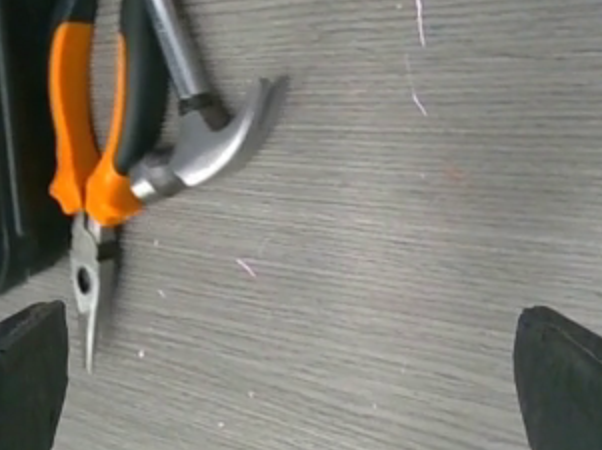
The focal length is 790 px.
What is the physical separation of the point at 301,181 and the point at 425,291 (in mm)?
59

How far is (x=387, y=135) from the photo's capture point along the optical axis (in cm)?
25.5

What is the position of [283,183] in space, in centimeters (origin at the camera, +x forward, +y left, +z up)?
(28.2, 0.6, 1.5)

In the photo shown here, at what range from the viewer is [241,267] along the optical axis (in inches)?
11.85

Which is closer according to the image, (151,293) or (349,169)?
(349,169)

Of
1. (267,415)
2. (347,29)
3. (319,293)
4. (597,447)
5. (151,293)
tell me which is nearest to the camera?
(597,447)

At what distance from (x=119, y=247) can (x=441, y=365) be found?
15.3cm

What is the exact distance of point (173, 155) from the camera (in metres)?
0.295

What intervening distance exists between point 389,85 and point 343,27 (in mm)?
25

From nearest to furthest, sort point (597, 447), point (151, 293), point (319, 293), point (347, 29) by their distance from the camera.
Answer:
point (597, 447)
point (347, 29)
point (319, 293)
point (151, 293)

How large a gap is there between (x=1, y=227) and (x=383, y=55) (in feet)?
0.571

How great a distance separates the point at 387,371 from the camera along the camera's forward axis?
0.271 m

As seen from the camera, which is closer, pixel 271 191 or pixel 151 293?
pixel 271 191

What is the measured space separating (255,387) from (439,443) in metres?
0.079

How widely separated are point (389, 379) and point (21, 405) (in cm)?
16.7

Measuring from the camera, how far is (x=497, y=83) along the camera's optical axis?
230 mm

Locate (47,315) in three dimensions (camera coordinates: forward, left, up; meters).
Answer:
(0.137, 0.044, -0.016)

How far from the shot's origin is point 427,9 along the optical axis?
23.9cm

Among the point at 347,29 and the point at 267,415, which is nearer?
the point at 347,29

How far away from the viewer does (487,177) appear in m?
0.238

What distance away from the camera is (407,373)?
10.51 inches

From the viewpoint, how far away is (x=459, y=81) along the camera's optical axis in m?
0.237

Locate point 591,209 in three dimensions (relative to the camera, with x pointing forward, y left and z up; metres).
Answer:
(0.222, -0.082, 0.004)
